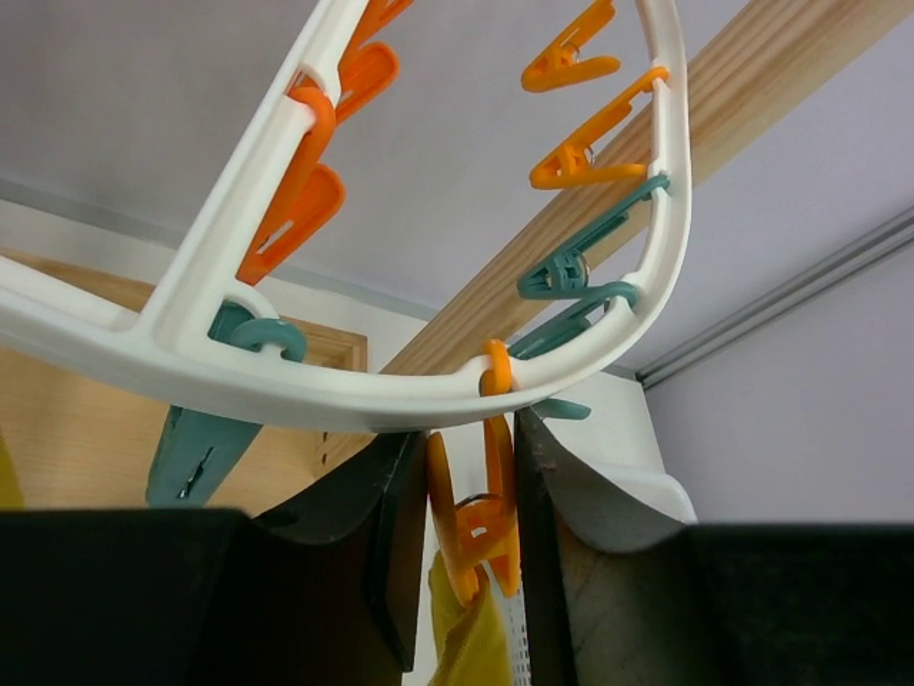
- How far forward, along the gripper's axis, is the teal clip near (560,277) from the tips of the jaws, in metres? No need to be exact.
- 0.06 m
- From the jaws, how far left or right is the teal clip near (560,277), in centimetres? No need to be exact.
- right by 3 cm
